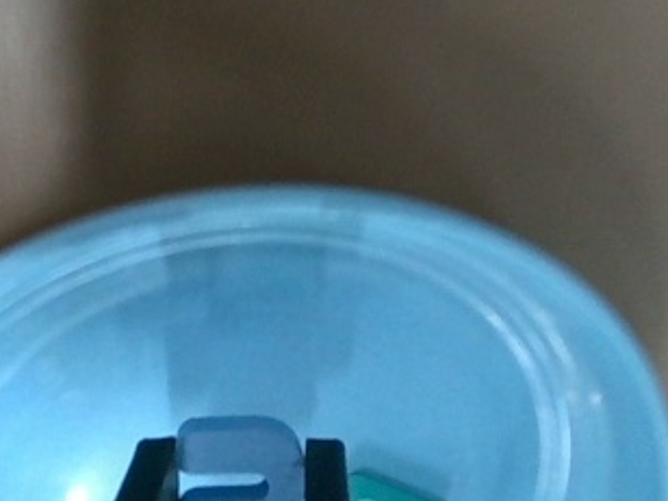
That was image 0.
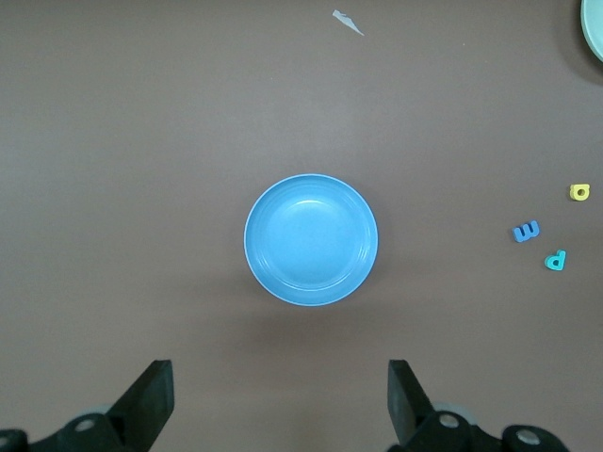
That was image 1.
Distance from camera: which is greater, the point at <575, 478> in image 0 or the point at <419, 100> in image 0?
point at <575, 478> in image 0

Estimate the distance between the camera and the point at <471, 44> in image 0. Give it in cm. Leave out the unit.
16.5

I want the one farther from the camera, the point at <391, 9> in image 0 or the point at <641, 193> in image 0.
point at <641, 193> in image 0

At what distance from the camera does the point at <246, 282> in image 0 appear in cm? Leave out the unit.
17.2

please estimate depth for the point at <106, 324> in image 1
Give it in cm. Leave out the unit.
57.6

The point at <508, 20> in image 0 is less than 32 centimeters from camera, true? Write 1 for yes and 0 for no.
1

